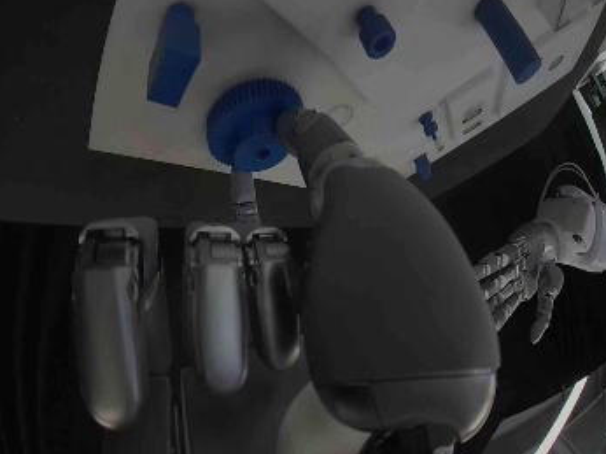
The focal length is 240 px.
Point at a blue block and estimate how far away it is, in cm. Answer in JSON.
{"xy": [176, 51], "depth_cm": 6.1}
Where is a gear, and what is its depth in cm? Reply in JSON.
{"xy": [249, 120], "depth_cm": 12.0}
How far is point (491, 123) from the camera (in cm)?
26.7
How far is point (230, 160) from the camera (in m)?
0.142
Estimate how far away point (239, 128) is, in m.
0.122
